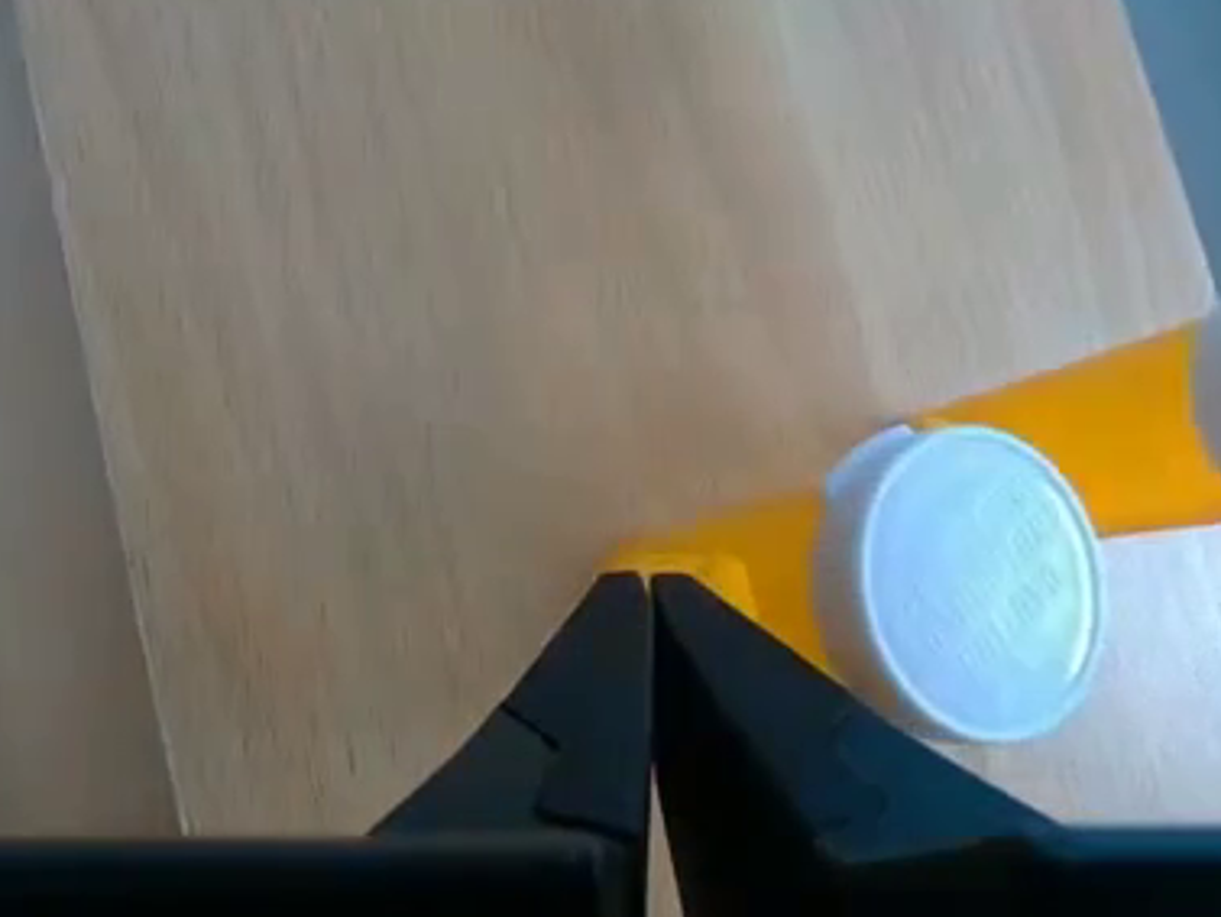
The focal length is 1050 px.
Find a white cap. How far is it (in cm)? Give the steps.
Location: (934, 672)
Edge pixels: (958, 429), (958, 737)
Span in the image = 737 - 429 = 308 px
Actual span ≈ 2.8 cm
Depth = focal length · actual span / span in the image = 1050 · 2.8 / 308 = 9.5 cm
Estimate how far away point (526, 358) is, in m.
0.14
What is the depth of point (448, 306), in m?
0.14
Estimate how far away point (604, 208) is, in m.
0.15
